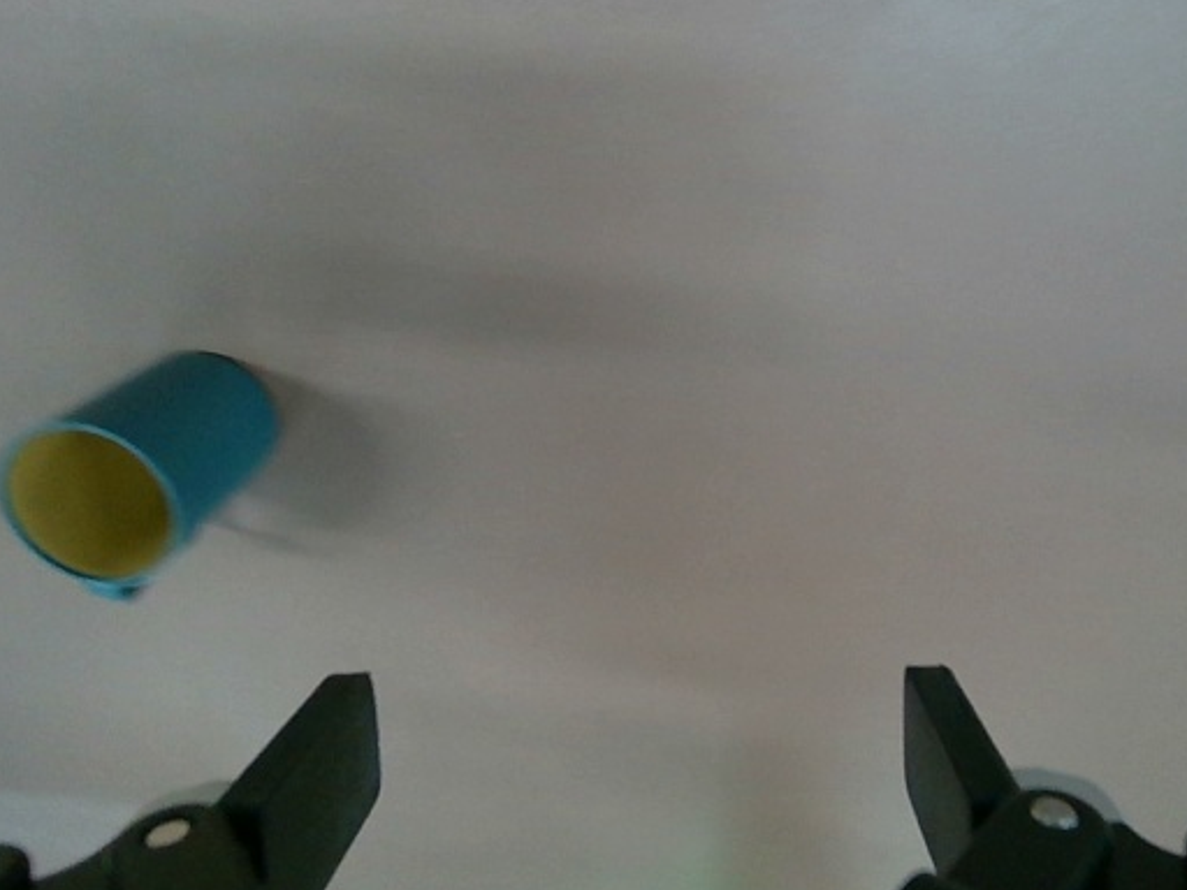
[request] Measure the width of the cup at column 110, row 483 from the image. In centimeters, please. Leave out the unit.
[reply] 7.3
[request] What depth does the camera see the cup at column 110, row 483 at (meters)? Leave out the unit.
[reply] 0.440
